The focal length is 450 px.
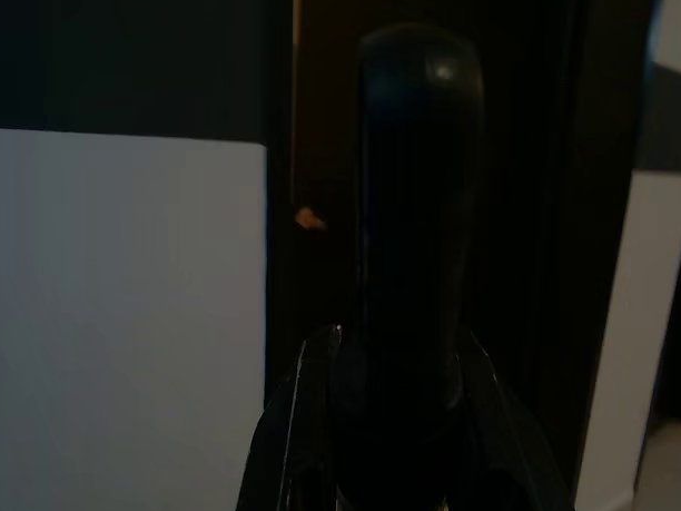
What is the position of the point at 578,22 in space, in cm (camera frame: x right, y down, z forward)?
(44.2, -43.3, 82.0)

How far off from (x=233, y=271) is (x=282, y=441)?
1.504 feet

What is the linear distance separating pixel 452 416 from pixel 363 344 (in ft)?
0.060

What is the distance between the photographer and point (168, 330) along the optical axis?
47.8 centimetres

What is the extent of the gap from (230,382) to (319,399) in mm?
484

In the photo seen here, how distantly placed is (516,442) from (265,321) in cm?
49.2

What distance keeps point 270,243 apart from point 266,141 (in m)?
0.117

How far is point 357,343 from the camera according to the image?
0.069 metres

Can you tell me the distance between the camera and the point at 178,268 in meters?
0.476

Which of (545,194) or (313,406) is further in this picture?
(545,194)

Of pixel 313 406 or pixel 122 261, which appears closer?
pixel 313 406

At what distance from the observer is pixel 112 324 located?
1.474 feet

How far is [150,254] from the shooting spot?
46.0 cm

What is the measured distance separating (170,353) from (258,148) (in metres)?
0.244

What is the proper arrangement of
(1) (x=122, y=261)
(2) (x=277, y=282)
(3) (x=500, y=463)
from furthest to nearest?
(2) (x=277, y=282), (1) (x=122, y=261), (3) (x=500, y=463)

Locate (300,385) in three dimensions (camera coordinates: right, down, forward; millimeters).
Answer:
(-6, 21, 74)

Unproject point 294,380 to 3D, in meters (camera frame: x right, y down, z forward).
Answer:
(-0.008, 0.021, 0.076)

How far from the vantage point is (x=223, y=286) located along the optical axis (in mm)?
505

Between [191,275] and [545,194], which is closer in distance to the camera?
[191,275]

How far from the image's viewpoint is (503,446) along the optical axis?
6.3cm

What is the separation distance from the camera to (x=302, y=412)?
0.227 feet

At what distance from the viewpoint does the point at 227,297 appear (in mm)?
510

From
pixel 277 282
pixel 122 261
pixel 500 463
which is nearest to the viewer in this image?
pixel 500 463
